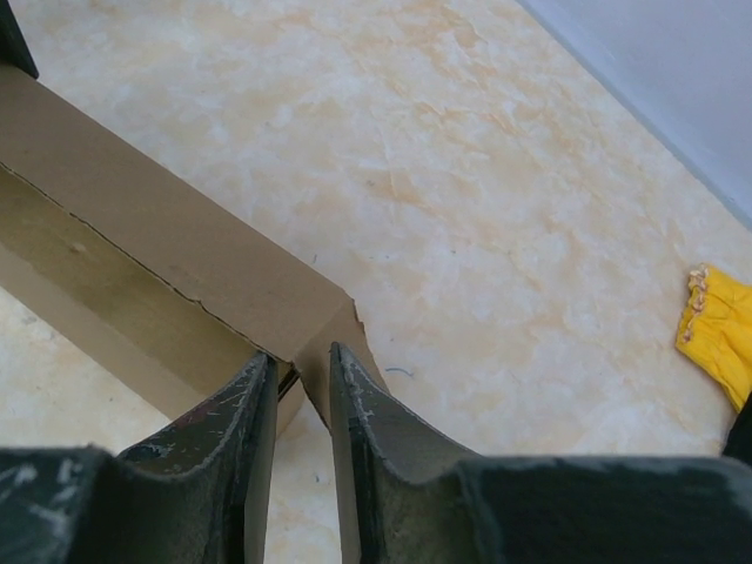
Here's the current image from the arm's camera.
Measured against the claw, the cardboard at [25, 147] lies left.
